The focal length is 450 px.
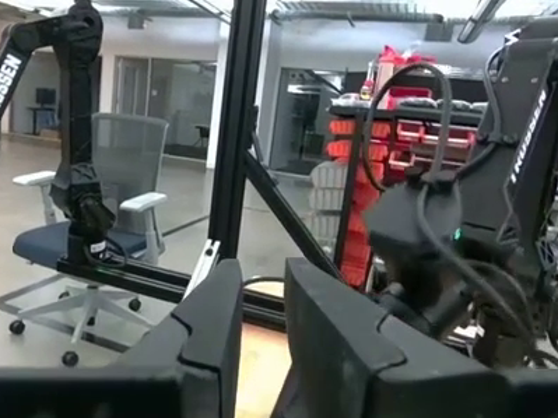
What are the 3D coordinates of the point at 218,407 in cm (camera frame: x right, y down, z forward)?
(-0.8, 2.5, 5.7)

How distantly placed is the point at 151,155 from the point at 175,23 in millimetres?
3386

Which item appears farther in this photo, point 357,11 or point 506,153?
point 357,11

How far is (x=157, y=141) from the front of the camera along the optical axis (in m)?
2.135

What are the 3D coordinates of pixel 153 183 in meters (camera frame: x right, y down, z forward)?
(-0.612, -0.122, 2.123)

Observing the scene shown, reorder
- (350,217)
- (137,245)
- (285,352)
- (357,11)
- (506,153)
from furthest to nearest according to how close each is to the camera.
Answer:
(357,11) → (350,217) → (137,245) → (285,352) → (506,153)

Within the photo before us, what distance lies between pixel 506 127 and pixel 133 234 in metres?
1.824

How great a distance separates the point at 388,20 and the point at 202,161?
2.532 m

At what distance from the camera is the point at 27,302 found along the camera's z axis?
89.02 inches

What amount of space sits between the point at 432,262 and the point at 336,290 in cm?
27.3

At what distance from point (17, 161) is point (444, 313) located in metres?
5.385

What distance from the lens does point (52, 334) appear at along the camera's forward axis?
78.72 inches

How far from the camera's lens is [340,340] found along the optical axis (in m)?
0.072

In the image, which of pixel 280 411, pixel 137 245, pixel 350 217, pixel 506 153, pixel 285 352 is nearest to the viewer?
pixel 280 411

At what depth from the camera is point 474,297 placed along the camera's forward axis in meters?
0.375

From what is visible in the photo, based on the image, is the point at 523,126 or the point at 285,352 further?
the point at 285,352

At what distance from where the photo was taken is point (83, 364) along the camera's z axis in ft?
5.957

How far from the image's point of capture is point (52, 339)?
1960 mm

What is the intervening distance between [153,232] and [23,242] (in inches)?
22.22

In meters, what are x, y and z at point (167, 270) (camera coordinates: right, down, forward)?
(-0.181, 0.099, 0.712)

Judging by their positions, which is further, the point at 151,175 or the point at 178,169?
the point at 178,169

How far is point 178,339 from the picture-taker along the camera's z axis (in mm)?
64

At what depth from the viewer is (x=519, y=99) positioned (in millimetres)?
441
